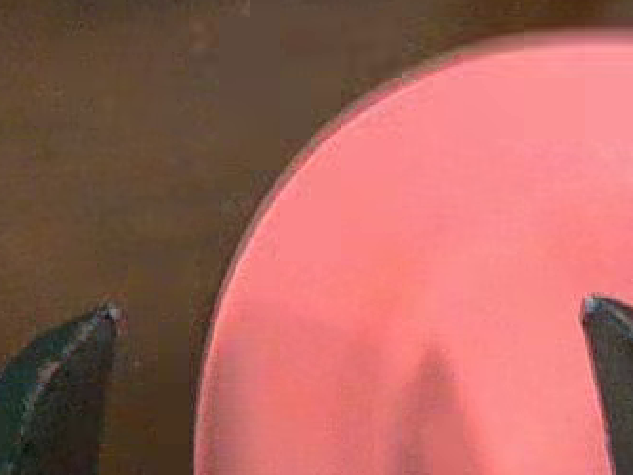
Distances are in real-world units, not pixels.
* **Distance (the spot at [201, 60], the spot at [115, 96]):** 2.4 centimeters
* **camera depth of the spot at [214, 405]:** 13.5 centimeters
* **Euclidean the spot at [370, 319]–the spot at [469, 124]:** 5.7 centimeters
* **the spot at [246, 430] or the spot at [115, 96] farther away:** the spot at [115, 96]
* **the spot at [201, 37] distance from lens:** 19.9 centimeters
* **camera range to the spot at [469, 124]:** 18.0 centimeters
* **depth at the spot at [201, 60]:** 19.5 centimeters
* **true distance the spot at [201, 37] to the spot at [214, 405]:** 10.5 centimeters
